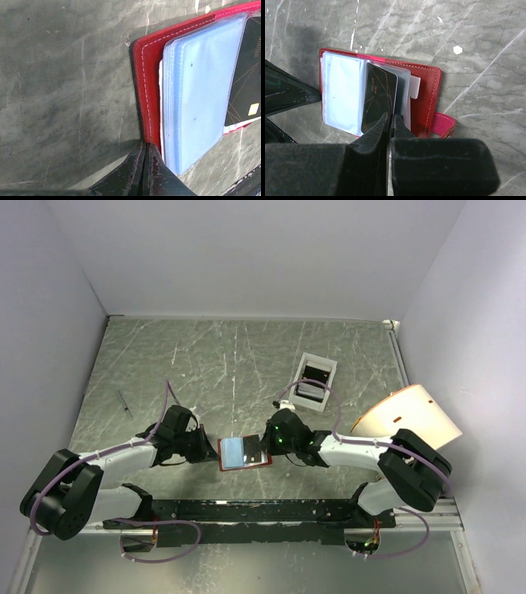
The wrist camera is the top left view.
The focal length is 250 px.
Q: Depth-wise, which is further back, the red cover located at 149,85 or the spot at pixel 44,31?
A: red cover located at 149,85
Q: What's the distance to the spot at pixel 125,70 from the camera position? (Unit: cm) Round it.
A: 13
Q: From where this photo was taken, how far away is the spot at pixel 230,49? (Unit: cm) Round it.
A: 15
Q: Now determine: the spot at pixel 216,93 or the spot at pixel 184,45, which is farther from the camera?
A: spot at pixel 216,93
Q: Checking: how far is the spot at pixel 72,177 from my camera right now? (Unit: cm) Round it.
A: 13
